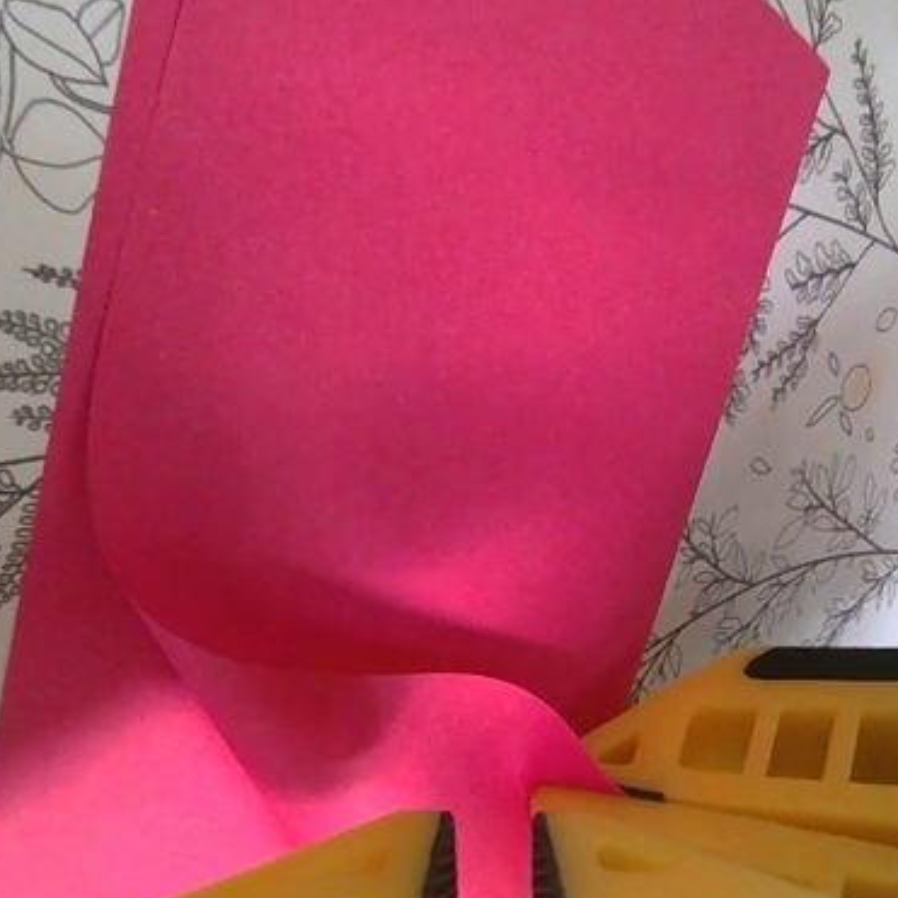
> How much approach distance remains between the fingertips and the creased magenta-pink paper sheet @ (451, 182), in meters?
0.049 m
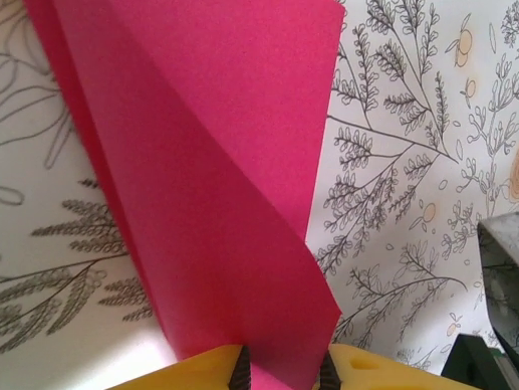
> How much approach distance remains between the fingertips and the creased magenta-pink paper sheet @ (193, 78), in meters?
0.023 m
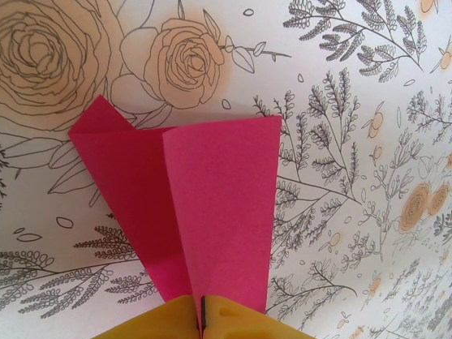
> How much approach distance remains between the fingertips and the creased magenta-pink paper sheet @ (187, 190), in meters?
0.031 m
